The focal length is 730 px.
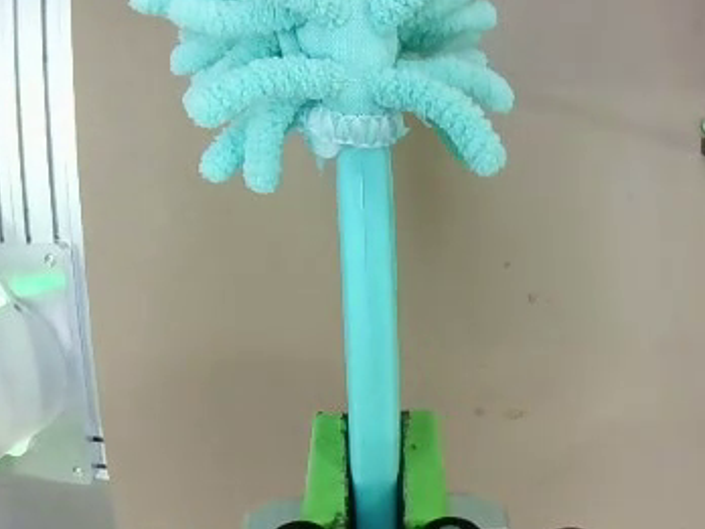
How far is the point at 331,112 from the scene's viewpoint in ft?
0.363

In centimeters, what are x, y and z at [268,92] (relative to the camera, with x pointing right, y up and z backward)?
(-1.3, 2.7, -11.3)

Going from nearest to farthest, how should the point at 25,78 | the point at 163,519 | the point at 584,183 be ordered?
the point at 584,183 → the point at 163,519 → the point at 25,78

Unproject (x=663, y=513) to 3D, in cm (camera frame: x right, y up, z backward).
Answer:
(21.7, -17.5, -46.0)

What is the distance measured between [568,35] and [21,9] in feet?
1.519

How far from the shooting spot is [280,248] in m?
0.448

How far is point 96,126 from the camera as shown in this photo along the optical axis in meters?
0.444

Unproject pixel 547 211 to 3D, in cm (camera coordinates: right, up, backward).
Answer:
(11.6, 3.1, -42.3)

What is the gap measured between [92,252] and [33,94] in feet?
0.711

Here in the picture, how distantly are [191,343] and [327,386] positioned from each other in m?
0.093

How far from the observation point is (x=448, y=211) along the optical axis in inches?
16.94

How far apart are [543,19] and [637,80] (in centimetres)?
6.6

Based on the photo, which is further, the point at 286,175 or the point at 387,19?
the point at 286,175

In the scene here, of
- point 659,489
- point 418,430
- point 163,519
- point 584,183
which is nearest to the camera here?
point 418,430

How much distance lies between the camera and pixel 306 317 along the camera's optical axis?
45.6 centimetres

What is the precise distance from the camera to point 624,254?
0.423 metres

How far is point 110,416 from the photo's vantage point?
49.3 centimetres

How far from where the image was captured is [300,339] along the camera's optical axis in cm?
46.1

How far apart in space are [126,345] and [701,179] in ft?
1.266

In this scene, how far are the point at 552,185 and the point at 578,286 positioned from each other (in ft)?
0.211

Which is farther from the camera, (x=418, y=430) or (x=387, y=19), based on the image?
(x=418, y=430)

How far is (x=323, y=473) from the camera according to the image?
0.123 meters

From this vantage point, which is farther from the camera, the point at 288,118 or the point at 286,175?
the point at 286,175
